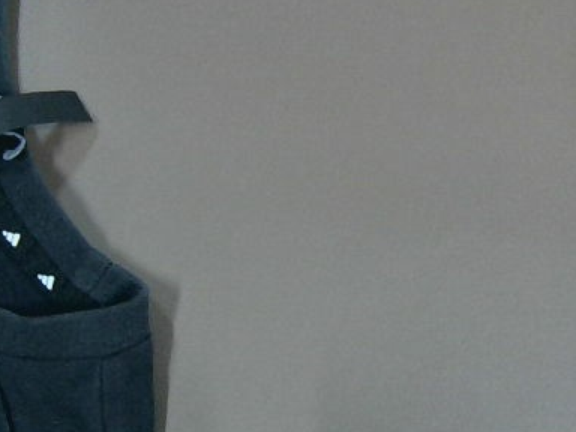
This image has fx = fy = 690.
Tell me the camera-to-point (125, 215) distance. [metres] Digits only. 0.253
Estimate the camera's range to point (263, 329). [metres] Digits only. 0.244
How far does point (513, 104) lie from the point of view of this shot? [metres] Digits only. 0.276
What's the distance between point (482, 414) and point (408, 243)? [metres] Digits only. 0.065
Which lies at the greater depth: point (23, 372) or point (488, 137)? point (488, 137)
